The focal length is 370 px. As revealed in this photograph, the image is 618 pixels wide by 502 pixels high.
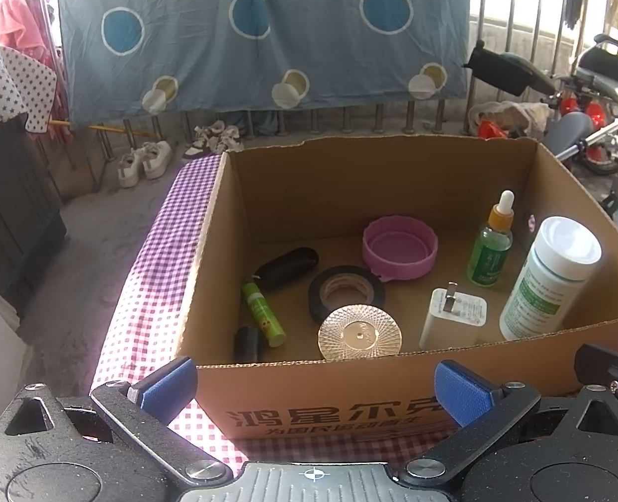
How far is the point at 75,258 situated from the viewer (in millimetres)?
1077

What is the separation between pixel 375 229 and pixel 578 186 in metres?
0.19

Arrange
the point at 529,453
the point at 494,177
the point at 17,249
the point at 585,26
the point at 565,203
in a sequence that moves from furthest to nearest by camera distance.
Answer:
1. the point at 585,26
2. the point at 17,249
3. the point at 494,177
4. the point at 565,203
5. the point at 529,453

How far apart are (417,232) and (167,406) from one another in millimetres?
293

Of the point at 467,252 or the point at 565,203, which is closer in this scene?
the point at 565,203

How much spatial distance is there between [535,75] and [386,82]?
638mm

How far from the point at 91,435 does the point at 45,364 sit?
0.97 metres

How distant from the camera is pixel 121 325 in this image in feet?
1.00

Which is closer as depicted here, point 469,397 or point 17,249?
point 469,397

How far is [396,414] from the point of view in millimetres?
205

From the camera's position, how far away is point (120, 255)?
1.08m

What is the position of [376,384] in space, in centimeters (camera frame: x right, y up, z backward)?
(3.3, -6.5, -17.2)

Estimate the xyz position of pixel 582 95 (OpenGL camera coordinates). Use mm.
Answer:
(1054, 626, -1067)

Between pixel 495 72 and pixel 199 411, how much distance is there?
1.18 metres

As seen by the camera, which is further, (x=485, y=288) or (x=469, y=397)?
(x=485, y=288)

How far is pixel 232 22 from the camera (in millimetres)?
1195

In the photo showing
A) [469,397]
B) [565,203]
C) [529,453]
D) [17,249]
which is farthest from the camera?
[17,249]

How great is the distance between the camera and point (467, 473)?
0.06 meters

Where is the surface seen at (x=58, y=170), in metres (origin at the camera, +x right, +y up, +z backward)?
(-1.159, 0.392, -1.419)

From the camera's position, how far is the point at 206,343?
201 mm

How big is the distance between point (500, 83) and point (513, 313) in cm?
104.0

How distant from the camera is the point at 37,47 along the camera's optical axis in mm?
1107

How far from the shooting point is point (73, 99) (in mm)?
1308
